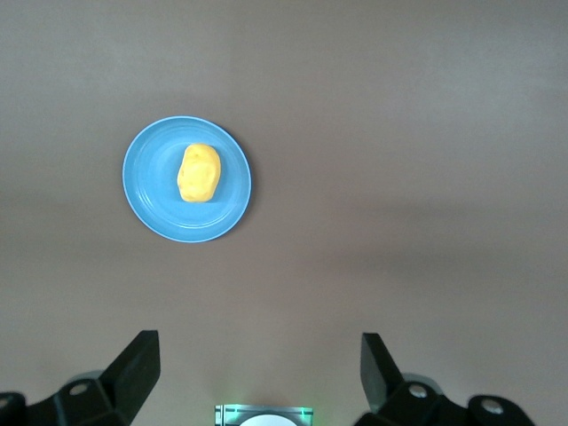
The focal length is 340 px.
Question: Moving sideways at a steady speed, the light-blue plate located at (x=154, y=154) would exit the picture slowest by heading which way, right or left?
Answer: right

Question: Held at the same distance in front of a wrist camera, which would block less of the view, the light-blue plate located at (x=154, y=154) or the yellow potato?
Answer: the yellow potato

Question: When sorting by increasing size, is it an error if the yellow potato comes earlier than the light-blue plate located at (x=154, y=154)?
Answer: no

